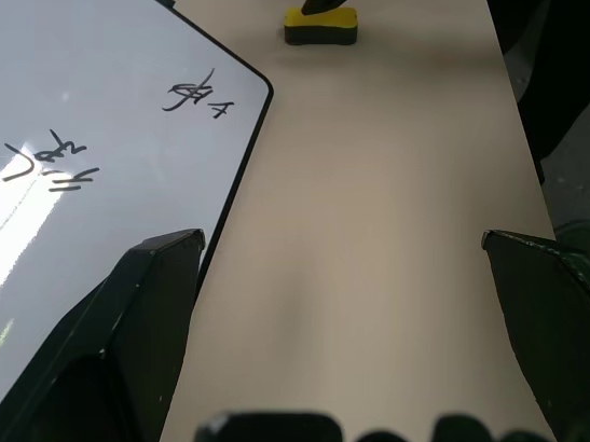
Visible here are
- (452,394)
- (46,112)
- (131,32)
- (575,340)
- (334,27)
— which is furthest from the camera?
(334,27)

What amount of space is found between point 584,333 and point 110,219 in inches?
8.79

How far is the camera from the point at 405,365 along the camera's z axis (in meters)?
0.21

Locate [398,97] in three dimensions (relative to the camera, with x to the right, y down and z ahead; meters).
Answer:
(0.088, -0.105, 0.357)

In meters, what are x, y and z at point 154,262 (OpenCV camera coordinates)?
(-0.025, 0.007, 0.077)

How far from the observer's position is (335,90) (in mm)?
368

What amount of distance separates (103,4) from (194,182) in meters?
0.14

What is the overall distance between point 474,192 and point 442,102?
0.334ft

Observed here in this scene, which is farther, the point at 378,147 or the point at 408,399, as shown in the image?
the point at 378,147

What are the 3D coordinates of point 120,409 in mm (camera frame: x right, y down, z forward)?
(-26, 28, 65)

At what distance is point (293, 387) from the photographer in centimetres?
21.3

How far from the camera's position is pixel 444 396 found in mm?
204

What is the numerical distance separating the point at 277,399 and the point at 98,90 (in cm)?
20.8

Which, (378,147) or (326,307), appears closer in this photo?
(326,307)

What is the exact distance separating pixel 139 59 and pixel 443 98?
0.786ft

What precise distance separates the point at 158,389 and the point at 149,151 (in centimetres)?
21.3

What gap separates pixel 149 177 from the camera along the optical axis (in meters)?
0.26

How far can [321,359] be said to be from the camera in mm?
221

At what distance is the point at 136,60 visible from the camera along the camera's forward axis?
28.8 centimetres

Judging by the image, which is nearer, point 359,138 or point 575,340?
point 575,340

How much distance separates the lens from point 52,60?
0.25 m

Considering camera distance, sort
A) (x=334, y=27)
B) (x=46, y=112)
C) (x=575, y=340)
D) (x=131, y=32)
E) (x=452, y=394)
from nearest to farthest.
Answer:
(x=575, y=340) → (x=452, y=394) → (x=46, y=112) → (x=131, y=32) → (x=334, y=27)

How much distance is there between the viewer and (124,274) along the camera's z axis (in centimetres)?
7.3
